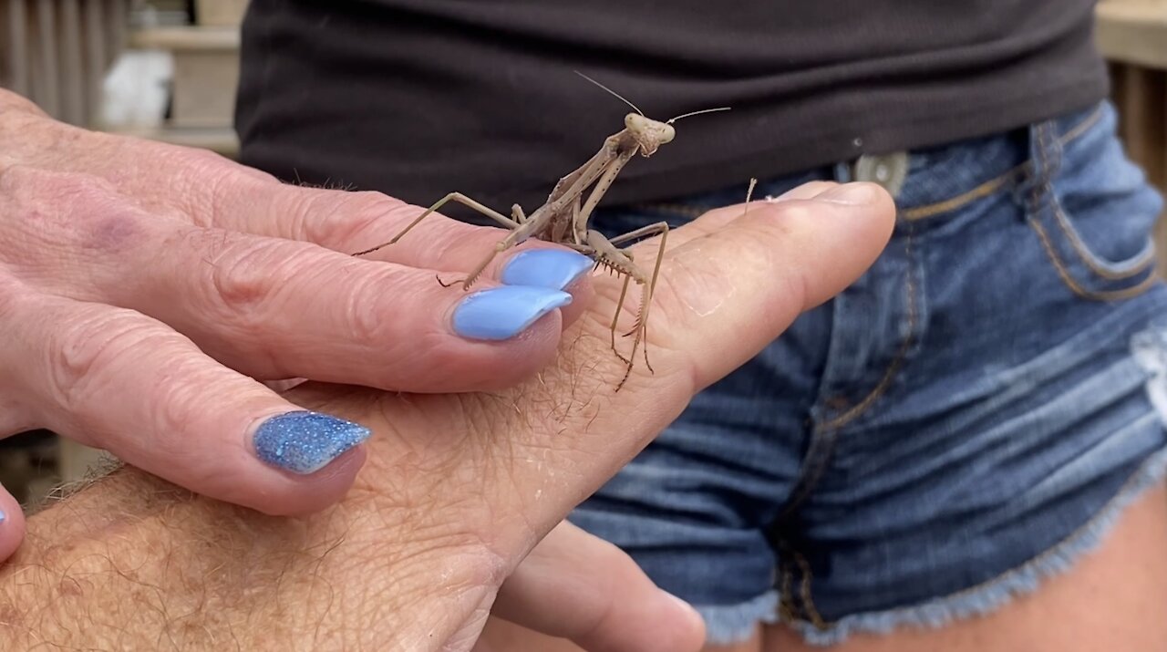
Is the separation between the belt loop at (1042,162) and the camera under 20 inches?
no
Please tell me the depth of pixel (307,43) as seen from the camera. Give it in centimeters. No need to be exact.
about 96 centimeters
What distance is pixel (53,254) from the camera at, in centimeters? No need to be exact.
about 79 centimeters
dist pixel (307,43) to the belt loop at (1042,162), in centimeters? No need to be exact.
about 43 centimeters
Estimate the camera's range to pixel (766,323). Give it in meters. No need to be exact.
about 0.74 meters
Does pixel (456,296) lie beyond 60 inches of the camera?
no
